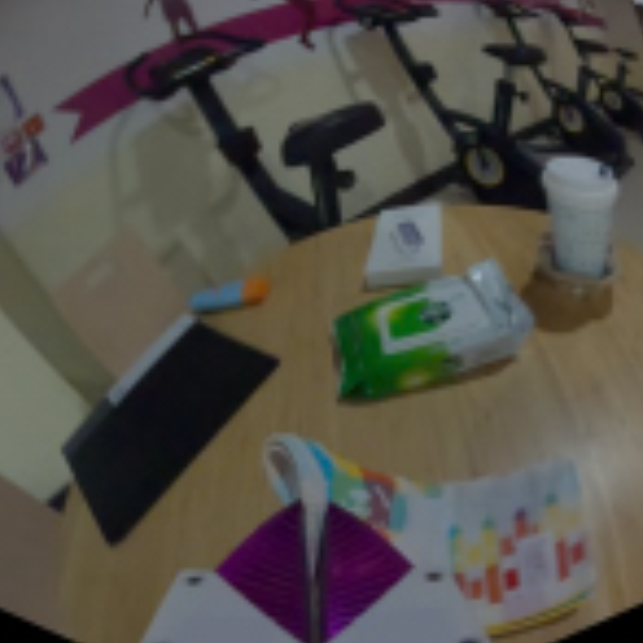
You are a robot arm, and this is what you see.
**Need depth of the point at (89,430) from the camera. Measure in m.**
around 0.50 meters

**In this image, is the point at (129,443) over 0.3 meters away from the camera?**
yes

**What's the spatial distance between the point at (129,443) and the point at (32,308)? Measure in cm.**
around 137 centimeters

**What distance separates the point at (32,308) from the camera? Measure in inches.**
around 53 inches

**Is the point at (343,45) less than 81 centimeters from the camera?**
no

